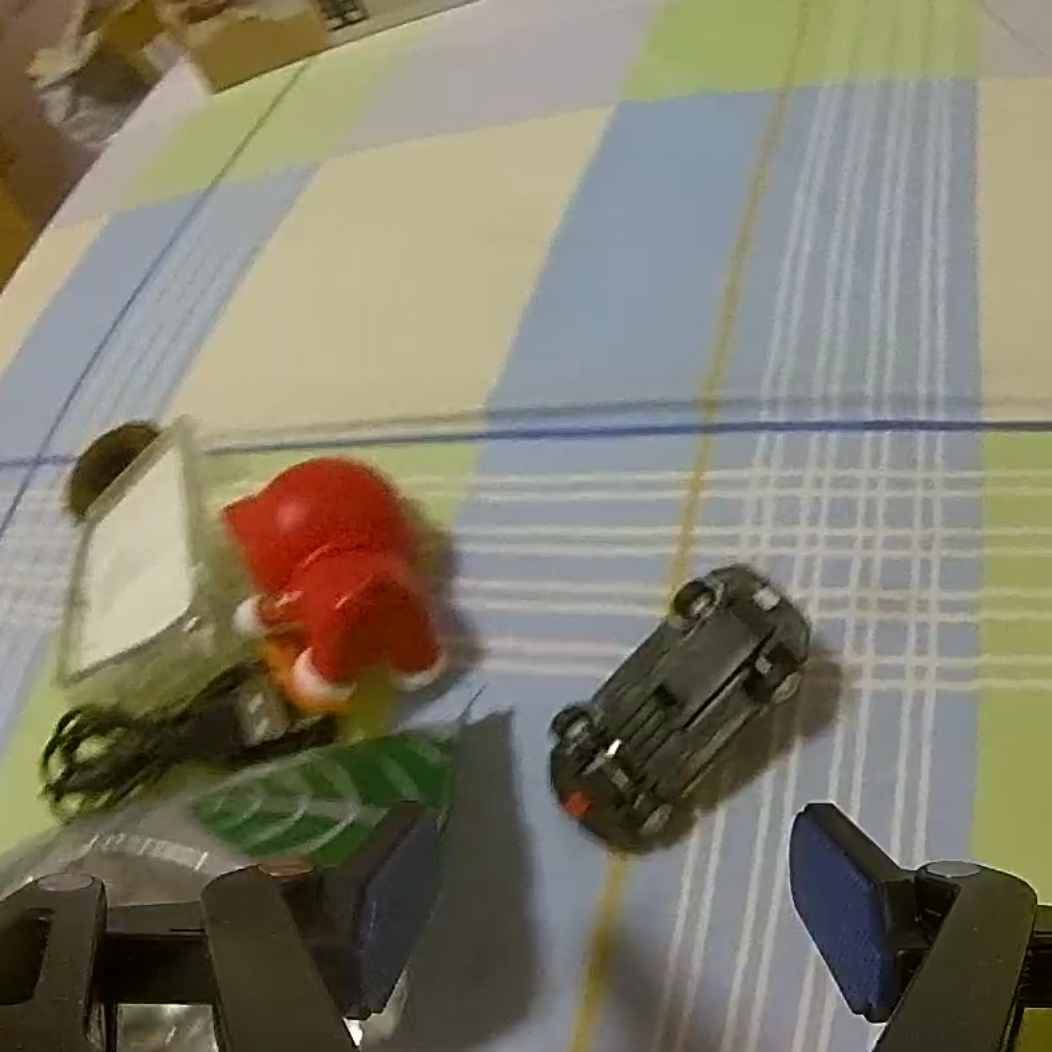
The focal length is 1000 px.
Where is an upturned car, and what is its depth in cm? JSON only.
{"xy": [683, 711], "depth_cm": 20.8}
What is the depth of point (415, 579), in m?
0.245
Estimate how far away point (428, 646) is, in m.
0.246
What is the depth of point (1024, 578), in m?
0.223
